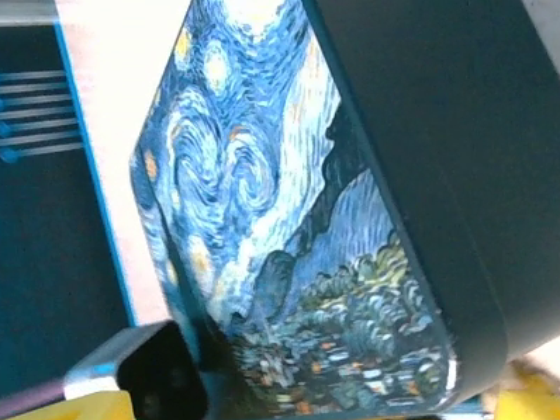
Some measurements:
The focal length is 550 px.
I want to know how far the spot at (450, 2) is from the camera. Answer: 13.6 centimetres.
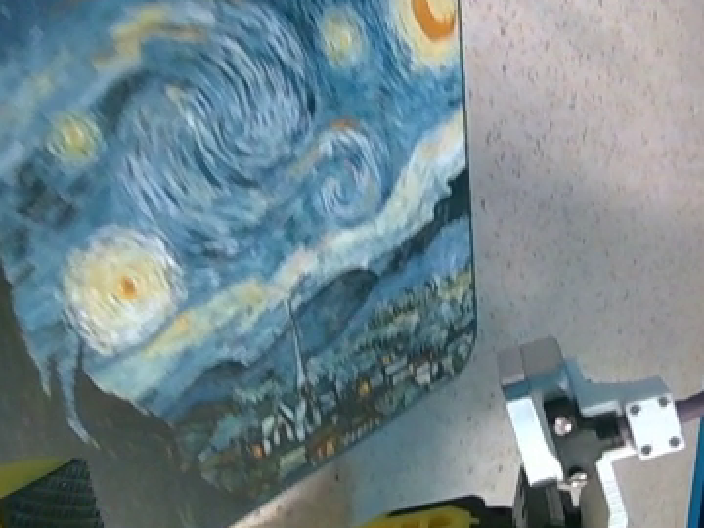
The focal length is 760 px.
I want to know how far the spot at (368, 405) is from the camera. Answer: 20.5 centimetres.
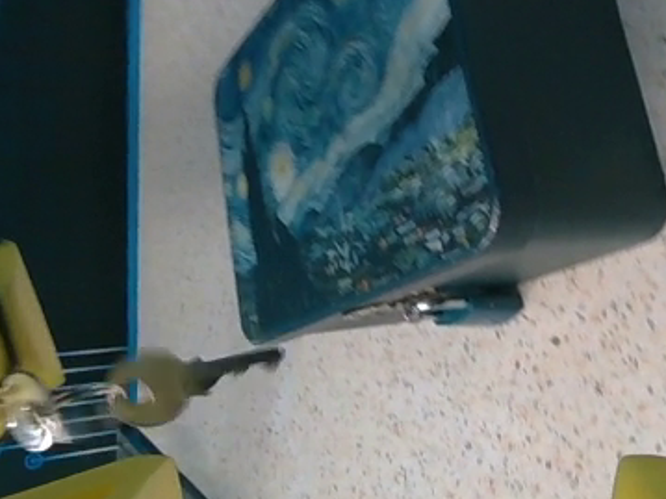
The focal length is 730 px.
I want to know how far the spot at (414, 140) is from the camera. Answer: 20.9 centimetres.
